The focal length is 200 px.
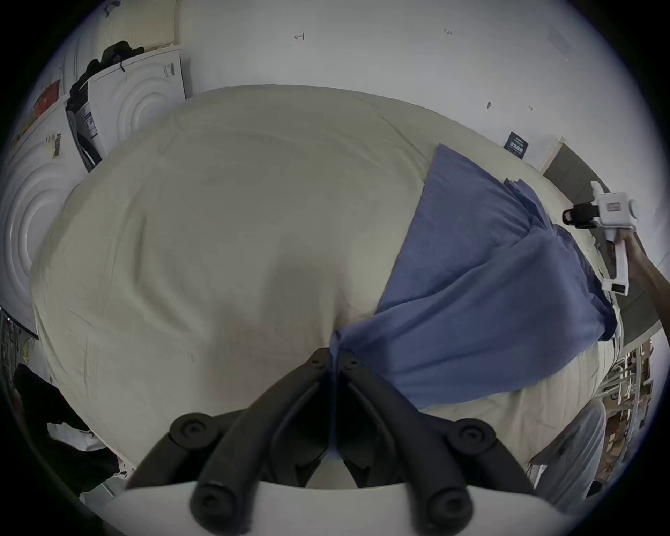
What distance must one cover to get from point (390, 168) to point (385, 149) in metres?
0.058

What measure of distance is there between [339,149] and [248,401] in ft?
0.907

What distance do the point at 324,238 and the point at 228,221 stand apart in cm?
8.4

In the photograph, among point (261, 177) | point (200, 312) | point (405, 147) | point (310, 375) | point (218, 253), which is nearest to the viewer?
point (310, 375)

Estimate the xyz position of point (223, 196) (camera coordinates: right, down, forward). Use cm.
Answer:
(-10.8, -7.0, 16.4)

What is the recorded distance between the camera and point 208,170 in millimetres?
185

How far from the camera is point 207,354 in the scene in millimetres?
100

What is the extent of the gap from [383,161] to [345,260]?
0.538 feet

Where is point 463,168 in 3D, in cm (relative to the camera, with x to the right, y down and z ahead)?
(21.8, -17.2, 26.3)

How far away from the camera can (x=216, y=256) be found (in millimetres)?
132

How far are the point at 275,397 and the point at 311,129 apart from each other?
33.4cm

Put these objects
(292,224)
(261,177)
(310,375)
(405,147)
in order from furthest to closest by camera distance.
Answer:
1. (405,147)
2. (261,177)
3. (292,224)
4. (310,375)

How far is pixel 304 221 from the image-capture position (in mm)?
157

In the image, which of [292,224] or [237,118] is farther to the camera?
[237,118]

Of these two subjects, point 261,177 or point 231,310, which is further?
point 261,177

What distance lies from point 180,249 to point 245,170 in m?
0.112

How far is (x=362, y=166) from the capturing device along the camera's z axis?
0.695 ft

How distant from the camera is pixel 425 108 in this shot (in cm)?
69.2

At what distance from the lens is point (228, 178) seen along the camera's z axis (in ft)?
0.584

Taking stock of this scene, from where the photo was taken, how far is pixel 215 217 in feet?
0.494

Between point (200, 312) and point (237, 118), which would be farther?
point (237, 118)

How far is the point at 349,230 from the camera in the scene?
159 millimetres

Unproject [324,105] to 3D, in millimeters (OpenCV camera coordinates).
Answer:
(-27, -397, 372)
